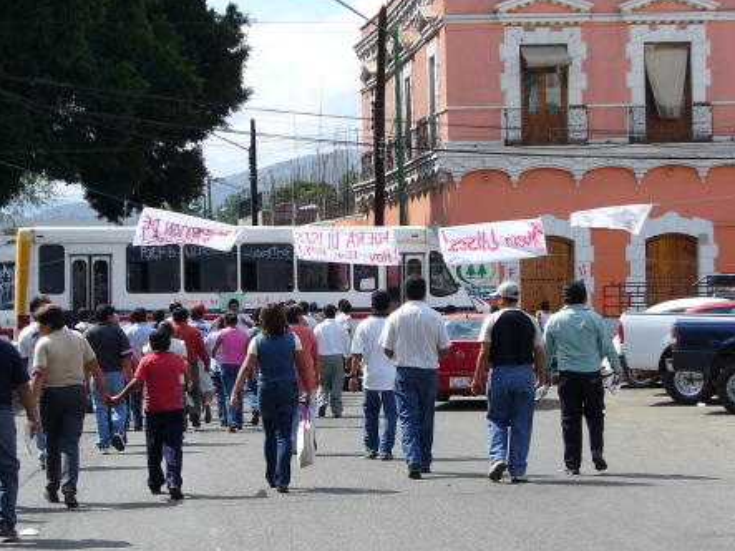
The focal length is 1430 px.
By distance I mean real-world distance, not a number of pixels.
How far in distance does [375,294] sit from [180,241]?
15.4 metres

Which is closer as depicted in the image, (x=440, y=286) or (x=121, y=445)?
(x=121, y=445)

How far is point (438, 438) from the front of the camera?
18293 millimetres

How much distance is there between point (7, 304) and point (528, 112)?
1415cm

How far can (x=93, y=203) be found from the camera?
42835 millimetres

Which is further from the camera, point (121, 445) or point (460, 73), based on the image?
point (460, 73)

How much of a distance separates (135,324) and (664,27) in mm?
21159

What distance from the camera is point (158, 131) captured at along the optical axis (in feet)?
129

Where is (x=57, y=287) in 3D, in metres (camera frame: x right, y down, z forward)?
(-7.04, 0.28, 32.23)

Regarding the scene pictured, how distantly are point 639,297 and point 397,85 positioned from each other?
27.3 feet

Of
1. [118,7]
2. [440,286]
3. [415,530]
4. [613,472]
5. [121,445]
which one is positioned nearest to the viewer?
[415,530]

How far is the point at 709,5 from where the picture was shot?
37158 millimetres

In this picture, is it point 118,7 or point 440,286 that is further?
point 118,7

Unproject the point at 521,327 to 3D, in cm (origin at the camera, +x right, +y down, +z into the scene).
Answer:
(143, 49, 1337)

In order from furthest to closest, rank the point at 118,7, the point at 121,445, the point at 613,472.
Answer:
the point at 118,7, the point at 121,445, the point at 613,472

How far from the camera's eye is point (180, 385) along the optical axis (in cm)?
1298

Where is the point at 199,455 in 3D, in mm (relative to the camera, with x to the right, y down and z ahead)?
(-1988, 2136, 16888)

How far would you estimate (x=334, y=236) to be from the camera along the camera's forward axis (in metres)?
31.4

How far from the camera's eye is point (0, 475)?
10.9m

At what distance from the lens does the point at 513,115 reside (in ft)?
122

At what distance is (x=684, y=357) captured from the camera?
70.5ft

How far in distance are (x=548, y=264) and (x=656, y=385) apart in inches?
351

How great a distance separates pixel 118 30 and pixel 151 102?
6.86 feet
